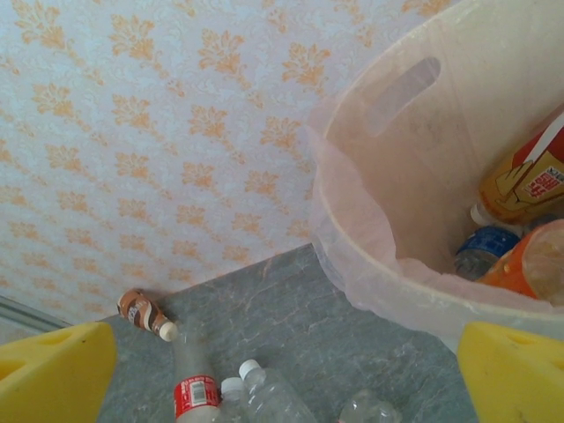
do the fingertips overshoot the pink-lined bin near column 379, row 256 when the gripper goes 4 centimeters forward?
No.
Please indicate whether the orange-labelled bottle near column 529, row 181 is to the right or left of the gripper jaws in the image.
right
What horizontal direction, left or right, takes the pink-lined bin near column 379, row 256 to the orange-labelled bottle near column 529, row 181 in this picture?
right
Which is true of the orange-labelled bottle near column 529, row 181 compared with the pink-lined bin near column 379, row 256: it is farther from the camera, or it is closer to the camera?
farther
